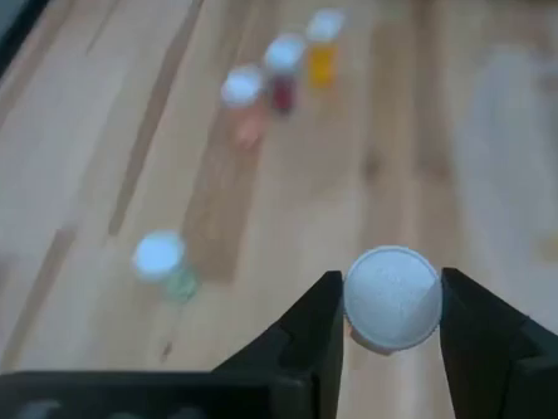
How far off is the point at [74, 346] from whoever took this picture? approximately 27.6 cm
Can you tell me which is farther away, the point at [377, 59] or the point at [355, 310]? the point at [377, 59]
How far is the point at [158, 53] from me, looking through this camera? approximately 40.0 cm
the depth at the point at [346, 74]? approximately 39.1 cm
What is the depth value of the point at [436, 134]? approximately 35.9 cm
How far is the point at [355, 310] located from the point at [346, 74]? approximately 33.3 cm
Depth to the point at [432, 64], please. approximately 40.0 cm
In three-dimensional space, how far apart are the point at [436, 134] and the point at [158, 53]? approximately 26.9 cm
